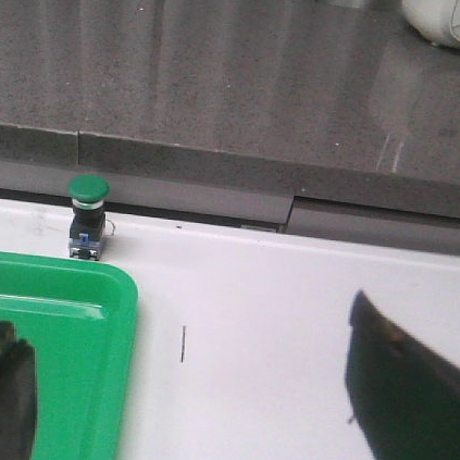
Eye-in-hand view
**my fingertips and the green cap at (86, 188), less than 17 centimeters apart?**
No

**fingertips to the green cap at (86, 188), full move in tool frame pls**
Left by 8.6 centimeters; down by 8.1 centimeters; forward by 36.0 centimeters

